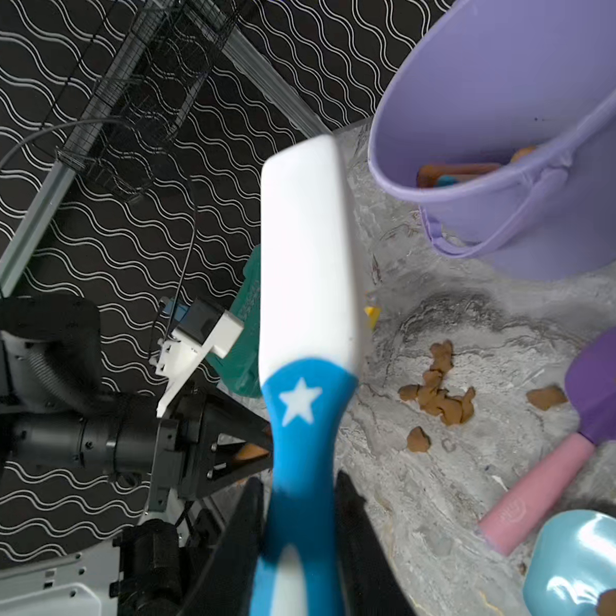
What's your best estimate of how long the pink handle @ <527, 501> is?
10 cm.

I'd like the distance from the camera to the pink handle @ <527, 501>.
26 cm.

